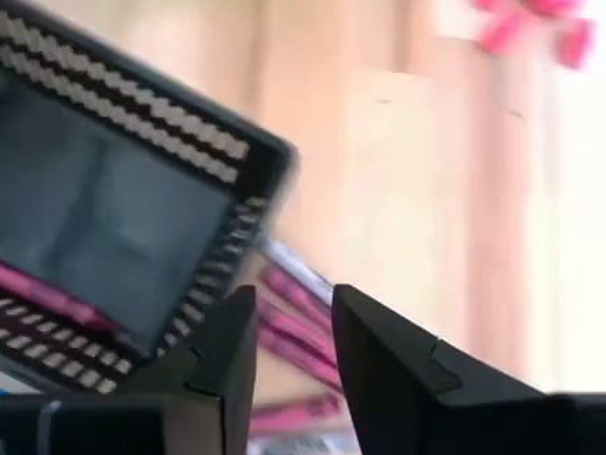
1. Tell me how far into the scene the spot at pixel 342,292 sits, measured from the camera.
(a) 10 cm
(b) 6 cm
a
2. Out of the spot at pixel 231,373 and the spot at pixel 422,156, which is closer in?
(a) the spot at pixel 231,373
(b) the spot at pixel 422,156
a
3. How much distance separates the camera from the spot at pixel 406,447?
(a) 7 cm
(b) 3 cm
a
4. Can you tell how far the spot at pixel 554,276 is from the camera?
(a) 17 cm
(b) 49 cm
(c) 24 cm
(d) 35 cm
c
